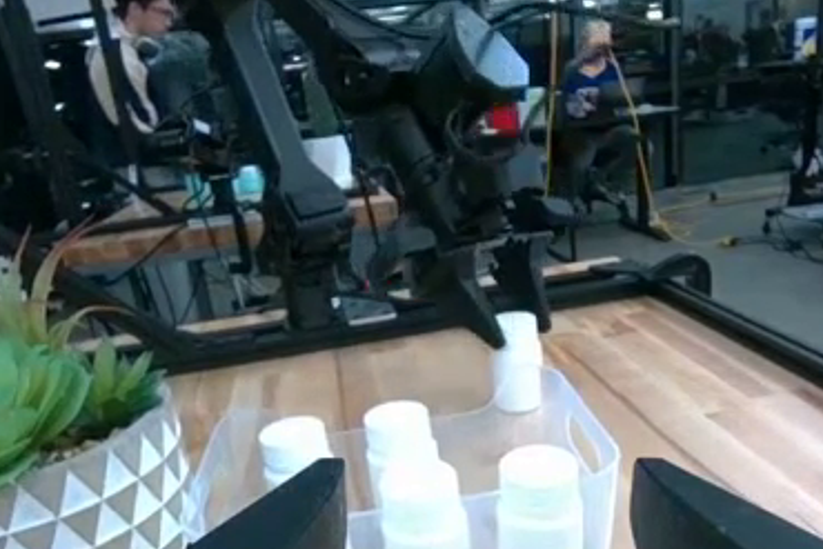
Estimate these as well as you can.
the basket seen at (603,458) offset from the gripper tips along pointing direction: 8 in
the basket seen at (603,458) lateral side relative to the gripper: right
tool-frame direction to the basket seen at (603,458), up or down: down
